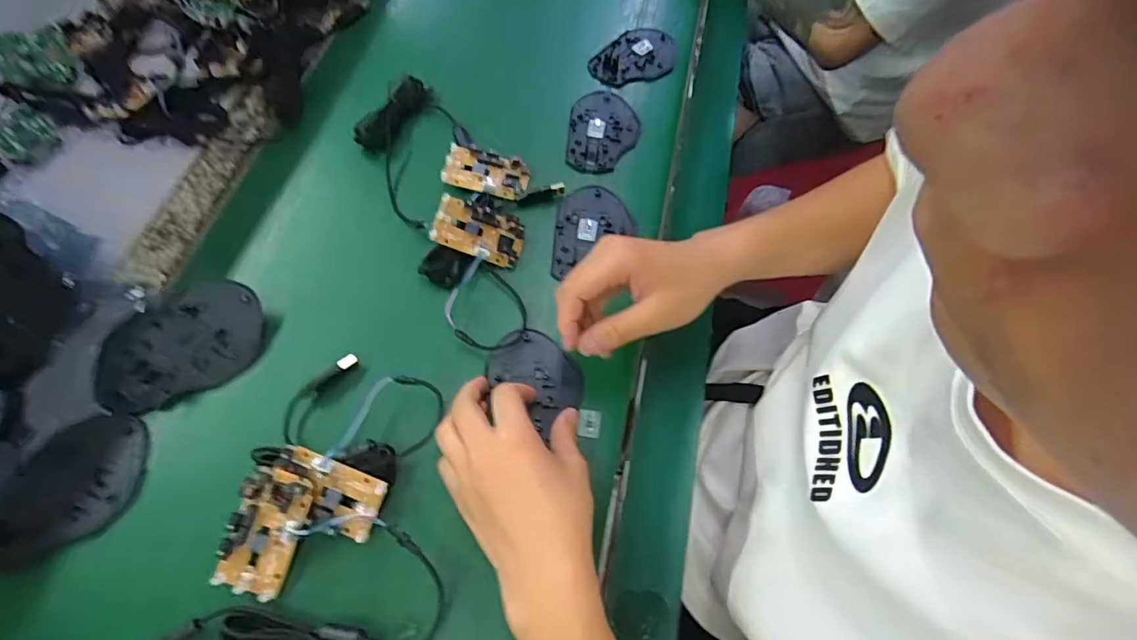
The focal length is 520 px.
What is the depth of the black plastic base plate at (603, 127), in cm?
53.6
